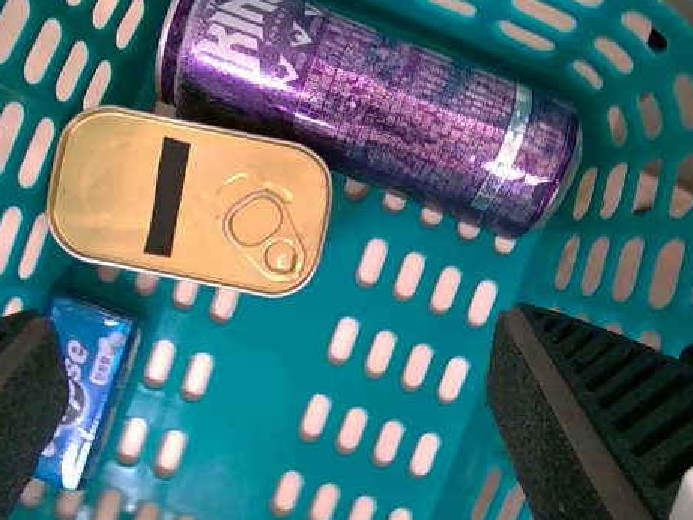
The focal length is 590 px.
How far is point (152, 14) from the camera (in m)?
0.24
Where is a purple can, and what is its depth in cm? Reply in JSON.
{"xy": [439, 134], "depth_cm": 20.7}
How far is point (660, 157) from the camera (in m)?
0.20
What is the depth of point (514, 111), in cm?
20.8
